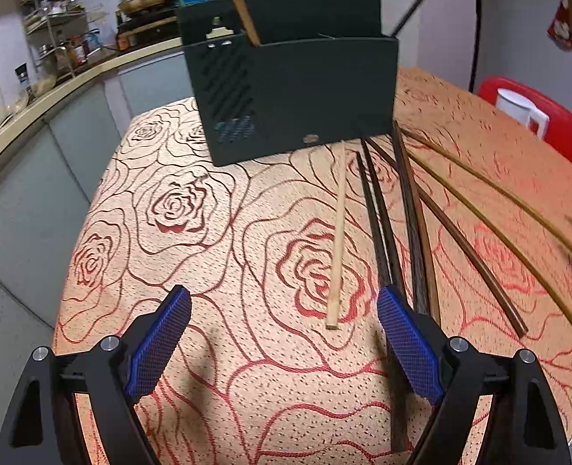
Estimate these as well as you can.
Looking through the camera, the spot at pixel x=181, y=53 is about 82 cm away.
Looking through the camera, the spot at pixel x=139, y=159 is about 31 cm away.
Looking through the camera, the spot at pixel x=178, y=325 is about 10 cm away.
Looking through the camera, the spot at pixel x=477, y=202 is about 20 cm away.
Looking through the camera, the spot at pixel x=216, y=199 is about 23 cm away.
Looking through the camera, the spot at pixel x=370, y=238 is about 18 cm away.
